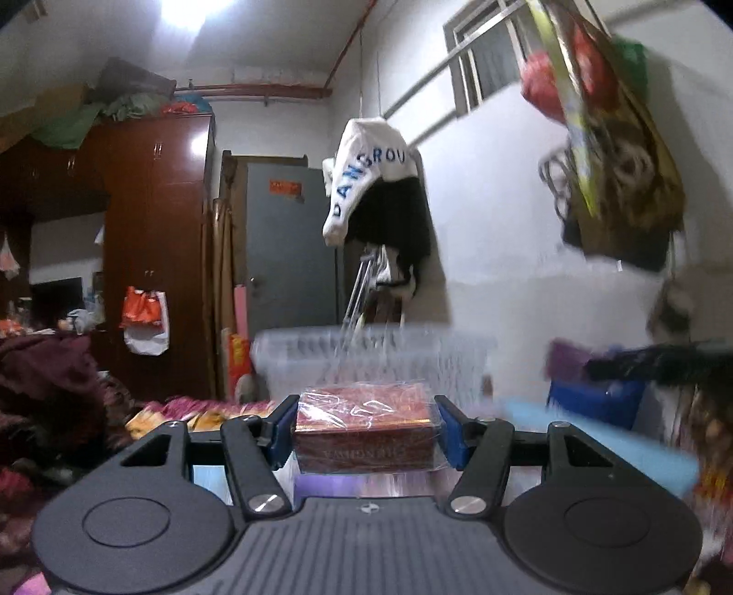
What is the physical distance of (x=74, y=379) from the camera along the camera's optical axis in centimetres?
63.3

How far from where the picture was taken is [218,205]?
251.8cm

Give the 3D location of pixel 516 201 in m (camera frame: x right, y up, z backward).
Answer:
(0.485, 0.401, -0.978)

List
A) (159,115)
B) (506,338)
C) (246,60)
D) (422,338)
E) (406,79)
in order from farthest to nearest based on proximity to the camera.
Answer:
(246,60)
(159,115)
(406,79)
(506,338)
(422,338)

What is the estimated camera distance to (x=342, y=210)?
4.113 ft

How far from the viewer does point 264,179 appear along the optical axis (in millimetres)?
2535

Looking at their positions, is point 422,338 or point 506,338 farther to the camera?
point 506,338

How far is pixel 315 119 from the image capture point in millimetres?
2836

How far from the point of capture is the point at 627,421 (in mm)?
571

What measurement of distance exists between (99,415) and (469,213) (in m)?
1.39

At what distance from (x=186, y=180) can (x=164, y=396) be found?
1545 millimetres

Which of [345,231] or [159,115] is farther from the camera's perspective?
[159,115]

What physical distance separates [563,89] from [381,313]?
1.50m

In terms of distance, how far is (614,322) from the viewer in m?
0.69

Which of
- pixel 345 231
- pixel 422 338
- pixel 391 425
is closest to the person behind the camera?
pixel 391 425

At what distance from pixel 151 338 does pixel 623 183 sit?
247.7cm

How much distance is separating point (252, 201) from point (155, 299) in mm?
1100

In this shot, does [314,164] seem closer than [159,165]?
No

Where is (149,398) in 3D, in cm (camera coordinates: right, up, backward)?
(-153.5, -51.7, -202.9)

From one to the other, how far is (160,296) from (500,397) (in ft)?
6.95

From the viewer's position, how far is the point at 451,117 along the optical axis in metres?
1.22

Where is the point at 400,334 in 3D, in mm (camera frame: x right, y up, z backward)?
(54, -14, -539)

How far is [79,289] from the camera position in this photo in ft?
6.56
